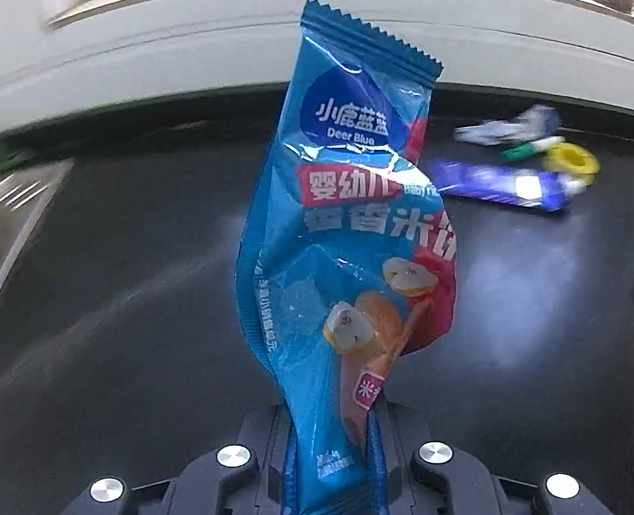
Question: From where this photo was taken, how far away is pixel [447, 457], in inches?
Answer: around 2.9 in

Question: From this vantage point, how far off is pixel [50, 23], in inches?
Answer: around 14.4 in

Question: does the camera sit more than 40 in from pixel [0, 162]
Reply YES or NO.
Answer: NO

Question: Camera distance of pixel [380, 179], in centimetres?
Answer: around 8.9 cm

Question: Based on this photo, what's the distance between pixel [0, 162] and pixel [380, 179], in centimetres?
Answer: around 60.1 cm

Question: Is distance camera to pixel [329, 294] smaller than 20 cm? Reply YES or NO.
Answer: YES

